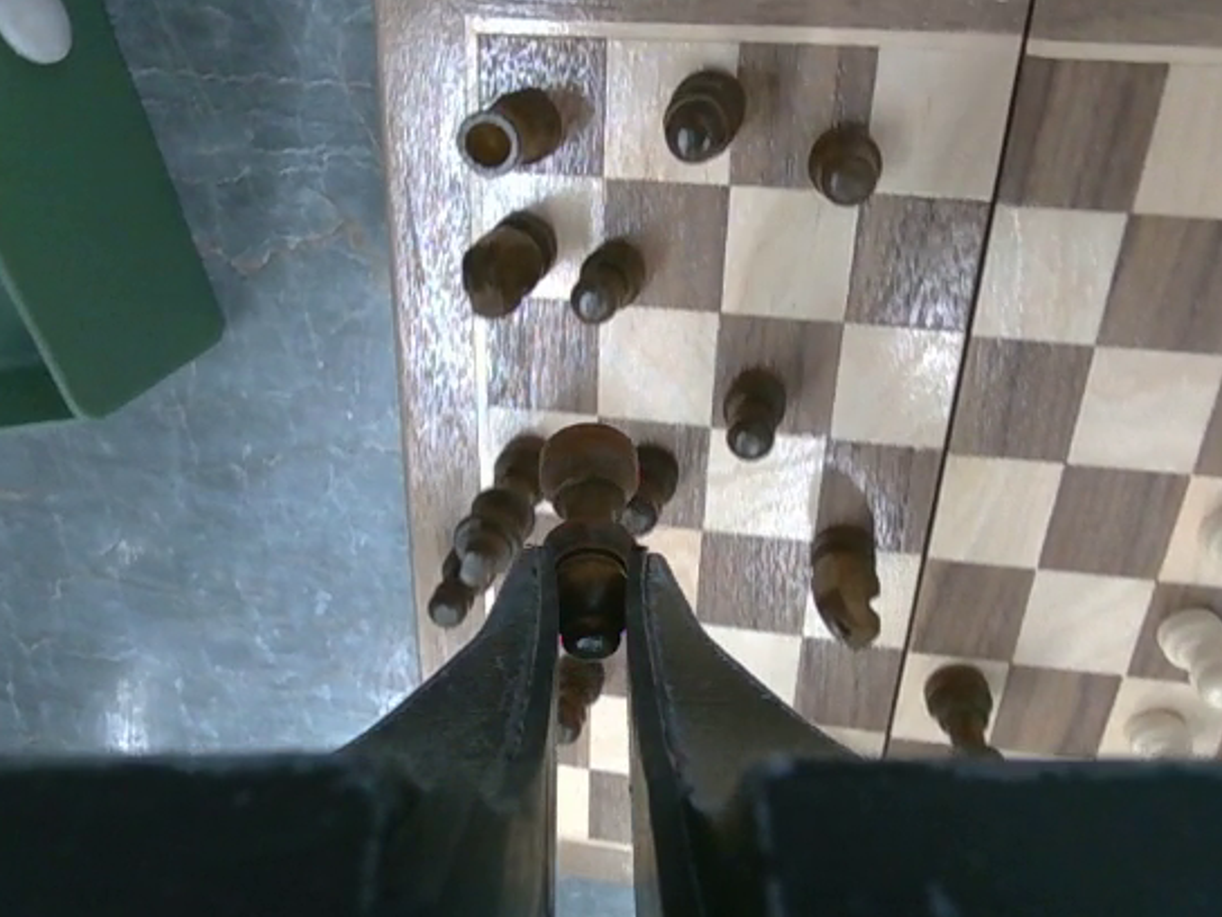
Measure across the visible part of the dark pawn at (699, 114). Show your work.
True span ≈ 1.4 cm
Endpoints: (670, 100), (734, 132)
Span in the image = √((734 - 670)² + (132 - 100)²) = 72 px
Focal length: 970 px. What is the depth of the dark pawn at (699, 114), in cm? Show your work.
Distance = focal length × true span / span in the image = 970 × 1.4 / 72 = 18.9 cm
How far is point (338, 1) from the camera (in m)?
0.245
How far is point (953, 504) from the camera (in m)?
0.247
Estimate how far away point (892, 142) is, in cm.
21.3
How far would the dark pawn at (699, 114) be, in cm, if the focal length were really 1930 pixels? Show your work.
Distance = focal length × true span / span in the image = 1930 × 1.4 / 72 = 37.5 cm
